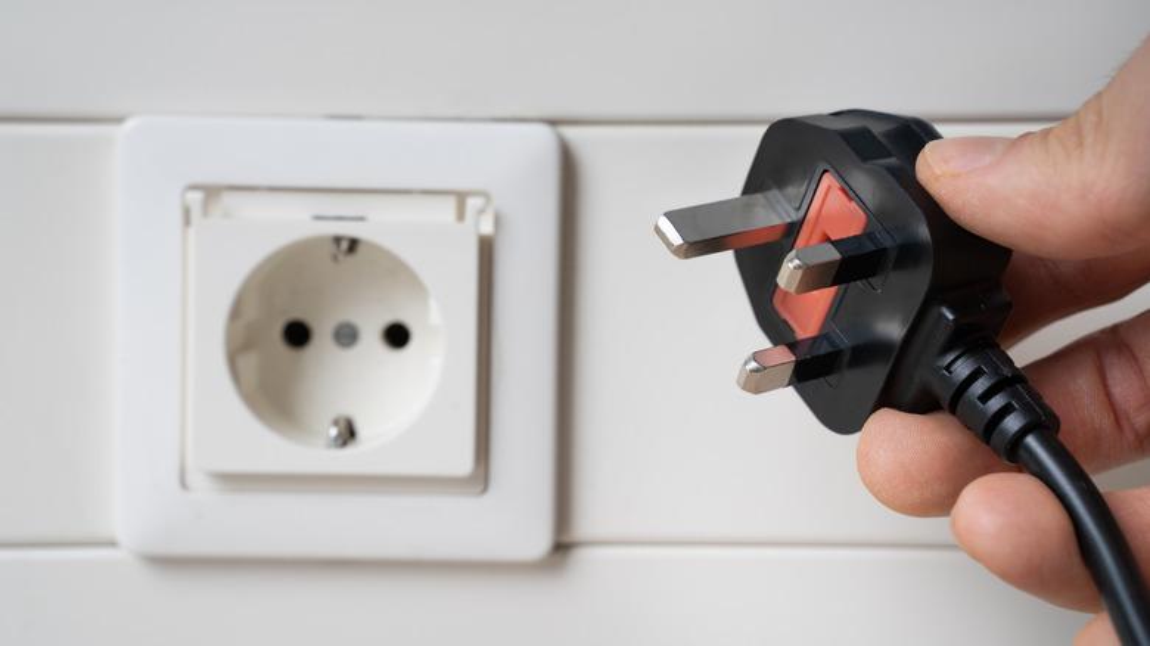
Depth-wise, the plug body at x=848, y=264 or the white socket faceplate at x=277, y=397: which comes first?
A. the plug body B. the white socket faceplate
A
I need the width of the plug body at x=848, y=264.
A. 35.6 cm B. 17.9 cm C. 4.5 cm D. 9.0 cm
C
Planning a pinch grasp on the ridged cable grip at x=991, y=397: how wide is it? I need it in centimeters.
1.1 cm
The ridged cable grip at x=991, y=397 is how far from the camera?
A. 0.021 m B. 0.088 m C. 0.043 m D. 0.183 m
D
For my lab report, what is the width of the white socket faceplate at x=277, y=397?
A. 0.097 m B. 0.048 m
A
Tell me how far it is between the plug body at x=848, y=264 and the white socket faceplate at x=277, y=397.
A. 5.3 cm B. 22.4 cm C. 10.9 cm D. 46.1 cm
C
